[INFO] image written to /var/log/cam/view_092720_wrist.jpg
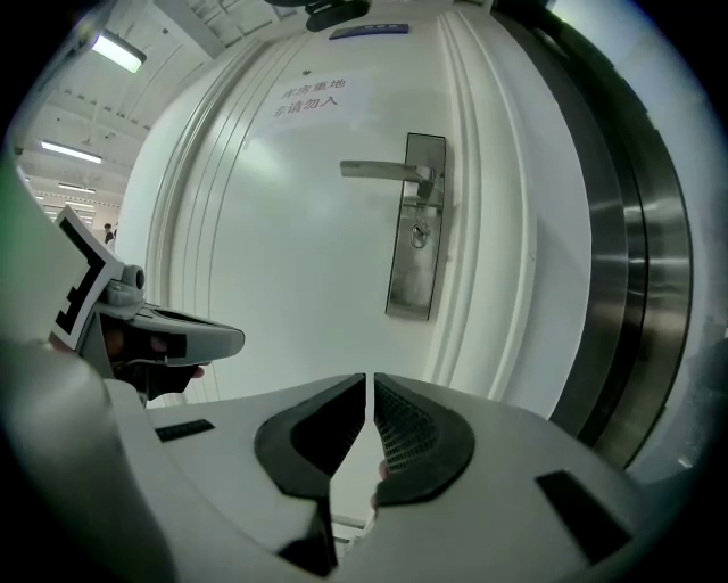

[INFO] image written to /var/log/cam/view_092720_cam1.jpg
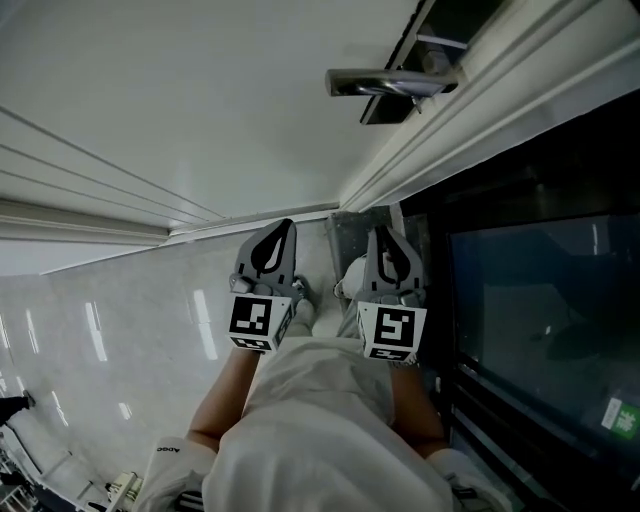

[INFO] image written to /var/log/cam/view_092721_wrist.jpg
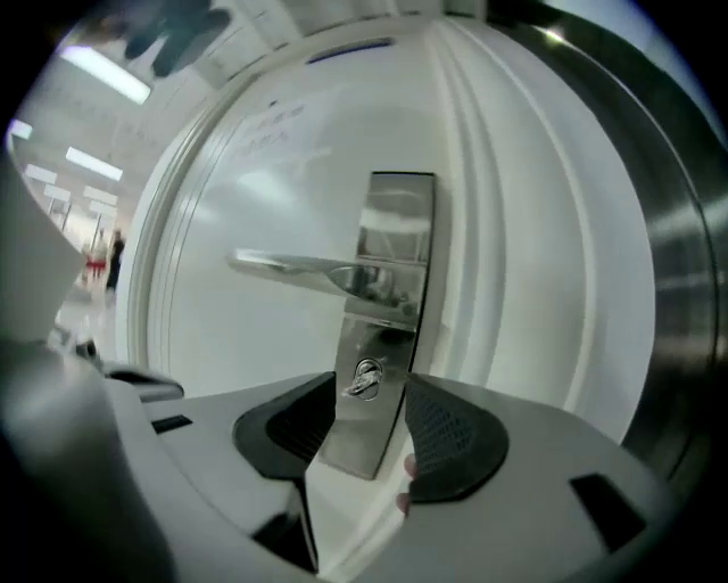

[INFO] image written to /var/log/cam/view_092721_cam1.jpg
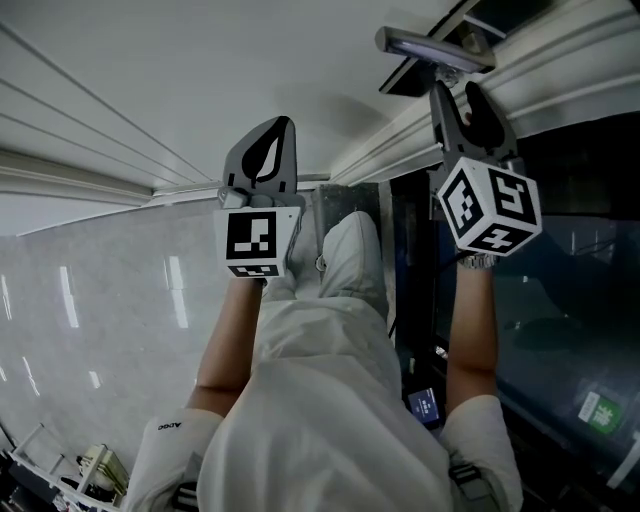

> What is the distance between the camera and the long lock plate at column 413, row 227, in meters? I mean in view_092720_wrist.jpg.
about 0.251m
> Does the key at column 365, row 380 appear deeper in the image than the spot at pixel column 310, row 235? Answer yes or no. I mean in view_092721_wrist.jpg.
no
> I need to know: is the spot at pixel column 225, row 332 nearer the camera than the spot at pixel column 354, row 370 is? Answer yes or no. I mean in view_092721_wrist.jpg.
no
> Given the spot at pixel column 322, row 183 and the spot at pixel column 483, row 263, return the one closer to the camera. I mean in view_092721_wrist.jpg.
the spot at pixel column 483, row 263
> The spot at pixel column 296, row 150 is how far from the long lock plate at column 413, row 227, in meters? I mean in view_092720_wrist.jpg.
about 0.301m
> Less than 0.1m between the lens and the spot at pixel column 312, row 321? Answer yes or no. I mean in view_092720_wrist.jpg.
no
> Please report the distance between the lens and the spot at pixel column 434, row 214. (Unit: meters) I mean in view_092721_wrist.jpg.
about 0.150m
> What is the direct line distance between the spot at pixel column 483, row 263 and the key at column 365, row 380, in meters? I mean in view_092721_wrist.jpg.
about 0.133m
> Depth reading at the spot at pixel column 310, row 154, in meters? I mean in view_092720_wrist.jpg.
about 0.283m
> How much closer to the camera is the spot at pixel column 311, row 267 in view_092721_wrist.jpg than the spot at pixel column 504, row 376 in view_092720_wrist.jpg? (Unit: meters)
0.095m
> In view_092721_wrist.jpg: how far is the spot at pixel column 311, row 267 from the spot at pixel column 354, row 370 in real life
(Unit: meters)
about 0.099m
